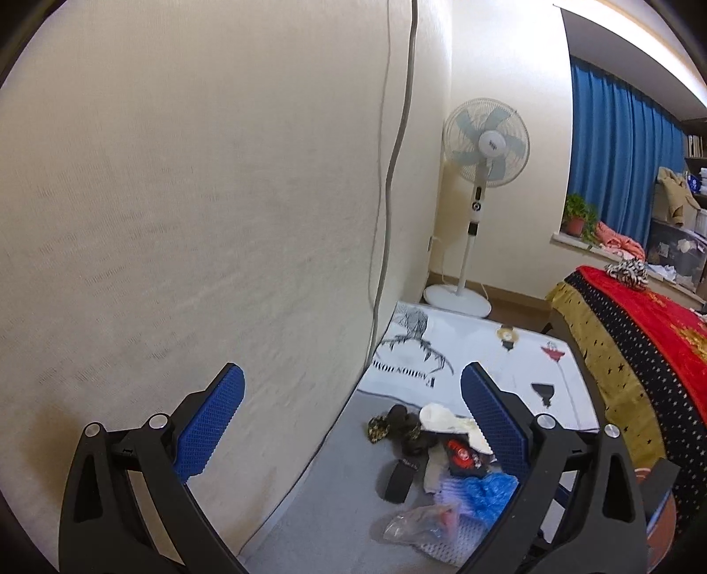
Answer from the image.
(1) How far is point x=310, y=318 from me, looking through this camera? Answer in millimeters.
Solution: About 222 mm
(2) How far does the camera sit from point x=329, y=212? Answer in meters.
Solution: About 0.213 m
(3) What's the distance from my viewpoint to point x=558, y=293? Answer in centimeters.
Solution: About 101.4 cm
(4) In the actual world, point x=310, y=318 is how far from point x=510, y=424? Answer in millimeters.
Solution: About 178 mm
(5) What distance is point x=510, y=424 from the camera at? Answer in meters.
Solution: About 0.067 m
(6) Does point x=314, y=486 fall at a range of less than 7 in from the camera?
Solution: No
